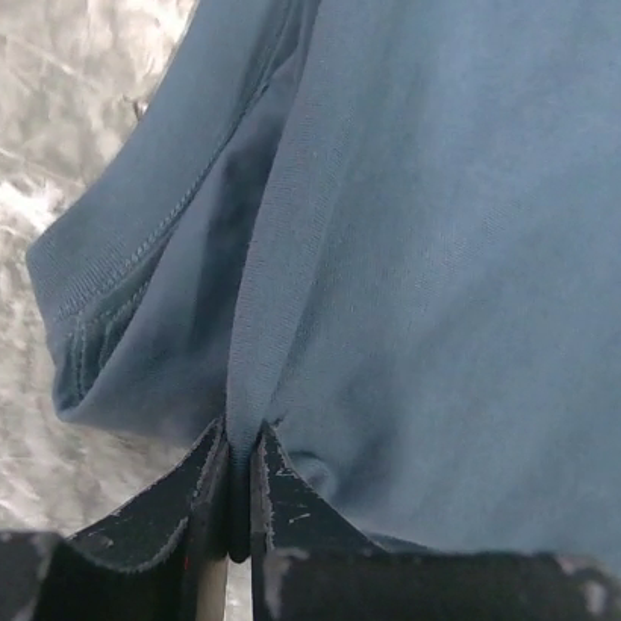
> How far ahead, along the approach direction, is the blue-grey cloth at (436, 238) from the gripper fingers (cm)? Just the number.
5.2
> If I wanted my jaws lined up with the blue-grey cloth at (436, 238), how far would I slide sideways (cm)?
right by 5.2
